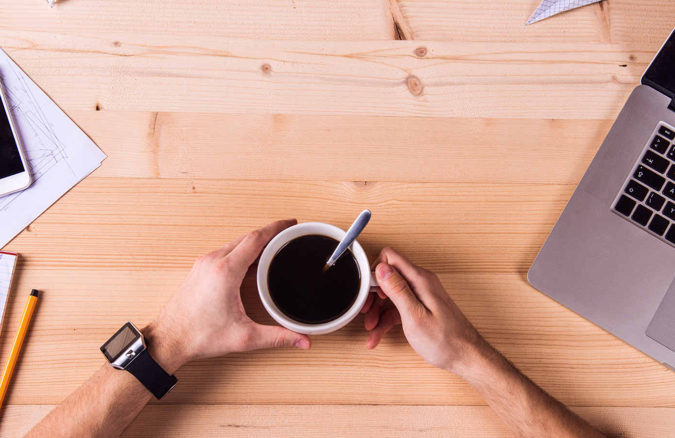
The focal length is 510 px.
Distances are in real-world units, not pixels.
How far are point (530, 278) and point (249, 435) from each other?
45 cm

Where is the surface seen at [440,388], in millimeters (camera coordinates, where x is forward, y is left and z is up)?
(718, -148, -242)

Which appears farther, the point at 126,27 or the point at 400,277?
the point at 126,27

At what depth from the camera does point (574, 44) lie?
795 mm

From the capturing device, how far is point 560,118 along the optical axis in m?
0.78

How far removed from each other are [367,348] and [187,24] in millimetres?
567

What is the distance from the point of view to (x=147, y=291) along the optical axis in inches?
29.8

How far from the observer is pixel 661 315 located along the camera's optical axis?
70 cm

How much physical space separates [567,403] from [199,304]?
1.77ft

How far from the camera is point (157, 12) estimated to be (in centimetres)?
81

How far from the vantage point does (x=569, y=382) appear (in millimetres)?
721

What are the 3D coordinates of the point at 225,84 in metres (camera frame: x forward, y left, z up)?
(0.80, 0.17, 0.21)

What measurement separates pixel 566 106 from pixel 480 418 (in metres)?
0.49

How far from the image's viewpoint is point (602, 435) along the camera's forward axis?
696 mm

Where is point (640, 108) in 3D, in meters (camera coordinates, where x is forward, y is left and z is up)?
(0.75, -0.46, 0.17)

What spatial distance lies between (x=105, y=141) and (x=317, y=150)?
317 millimetres

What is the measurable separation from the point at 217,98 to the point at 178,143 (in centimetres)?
9

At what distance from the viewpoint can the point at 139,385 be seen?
70 centimetres

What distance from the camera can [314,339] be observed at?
2.40ft

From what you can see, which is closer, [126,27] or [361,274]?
[361,274]
